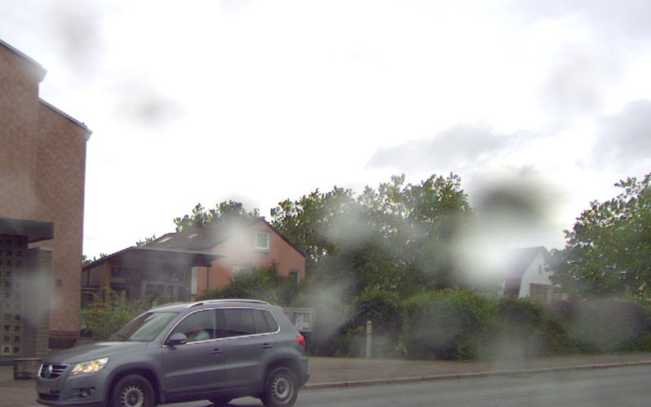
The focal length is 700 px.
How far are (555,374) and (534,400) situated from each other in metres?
5.72

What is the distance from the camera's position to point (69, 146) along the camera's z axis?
27.5m

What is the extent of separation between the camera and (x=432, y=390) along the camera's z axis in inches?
514

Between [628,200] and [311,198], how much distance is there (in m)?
32.8

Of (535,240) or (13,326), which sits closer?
(13,326)

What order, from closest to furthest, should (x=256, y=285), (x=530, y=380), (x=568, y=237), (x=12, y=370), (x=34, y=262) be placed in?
(x=12, y=370), (x=530, y=380), (x=34, y=262), (x=256, y=285), (x=568, y=237)

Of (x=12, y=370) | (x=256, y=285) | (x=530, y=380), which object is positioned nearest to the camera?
(x=12, y=370)

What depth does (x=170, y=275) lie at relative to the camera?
98.4 ft

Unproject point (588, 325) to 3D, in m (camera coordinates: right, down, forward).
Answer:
(9.28, 4.33, 27.36)

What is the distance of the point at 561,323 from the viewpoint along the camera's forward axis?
26.0 metres

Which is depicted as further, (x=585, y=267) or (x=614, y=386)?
(x=585, y=267)

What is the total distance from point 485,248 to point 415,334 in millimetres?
29051

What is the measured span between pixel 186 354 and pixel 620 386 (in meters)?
8.46

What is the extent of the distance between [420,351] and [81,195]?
1459cm

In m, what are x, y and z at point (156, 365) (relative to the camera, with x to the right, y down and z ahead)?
(-2.31, 2.12, 9.30)

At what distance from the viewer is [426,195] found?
220 feet

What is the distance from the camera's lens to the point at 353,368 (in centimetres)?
1708

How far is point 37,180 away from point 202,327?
19033 mm

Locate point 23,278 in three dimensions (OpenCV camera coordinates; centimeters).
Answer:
(-873, 201, 1928)

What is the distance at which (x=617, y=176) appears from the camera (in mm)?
58944

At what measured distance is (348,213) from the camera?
5216 cm

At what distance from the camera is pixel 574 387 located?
1365cm

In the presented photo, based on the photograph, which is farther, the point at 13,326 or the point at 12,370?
the point at 13,326
